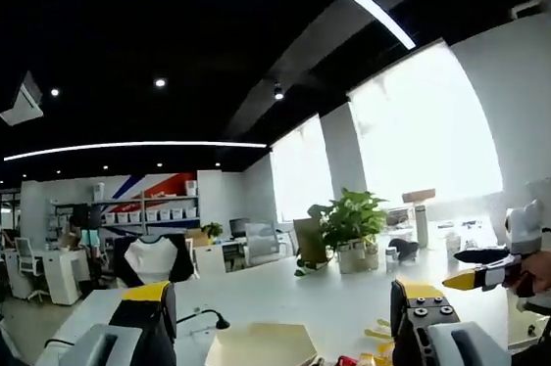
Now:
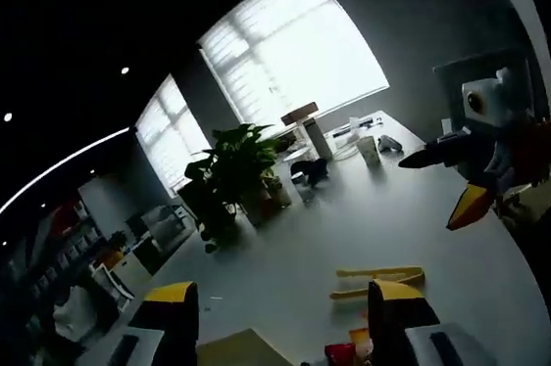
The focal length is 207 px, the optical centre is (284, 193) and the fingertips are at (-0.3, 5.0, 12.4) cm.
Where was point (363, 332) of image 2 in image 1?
[369, 356]
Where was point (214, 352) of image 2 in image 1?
[266, 330]
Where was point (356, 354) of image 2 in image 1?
out of view
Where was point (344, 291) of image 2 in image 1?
[376, 331]
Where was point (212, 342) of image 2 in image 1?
[270, 323]
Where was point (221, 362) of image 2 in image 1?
[266, 337]
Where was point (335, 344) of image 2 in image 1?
[347, 357]
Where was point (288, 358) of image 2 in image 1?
[316, 349]
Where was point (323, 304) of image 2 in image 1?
[357, 334]
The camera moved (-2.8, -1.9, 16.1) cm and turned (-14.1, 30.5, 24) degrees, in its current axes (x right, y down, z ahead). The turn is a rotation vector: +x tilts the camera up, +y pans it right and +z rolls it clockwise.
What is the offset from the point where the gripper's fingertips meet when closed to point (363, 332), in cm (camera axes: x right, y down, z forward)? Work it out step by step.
Same point in image 1: (369, 356)
Lens distortion: significant, but it mostly cancels in the depth
Corrected for the turn = (369, 356) rotated by (14.1, -30.5, -24) degrees = (290, 257)
Shift in y = 257 - 332 = -75 px
Pixels from centre = 257 - 193 = 64 px
Depth = (focal length · move down - pixels from centre · move ahead) / shift = (207 · (-1.9) - 64 · 16.1) / (-75) = (-393.3 - 1030.4) / (-75) = -1423.7 / (-75) = 19.0 cm
Right of the camera ≈ 9.3 cm
Down from the camera ≈ 16.4 cm
From the fingertips = (right, down, depth) - fingertips = (9.3, 16.4, 19.0) - (-0.3, 5.0, 12.4) = (9.6, 11.4, 6.6) cm
Between the fingers? no
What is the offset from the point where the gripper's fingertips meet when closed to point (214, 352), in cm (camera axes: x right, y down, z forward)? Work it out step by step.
Same point in image 1: (266, 330)
Lens distortion: too large to triangulate
Depth ≈ 24.8 cm
Right of the camera ≈ -11.5 cm
Down from the camera ≈ 26.1 cm
From the fingertips = (right, down, depth) - fingertips = (-11.5, 26.1, 24.8) - (-0.3, 5.0, 12.4) = (-11.2, 21.1, 12.4) cm
Between the fingers? no
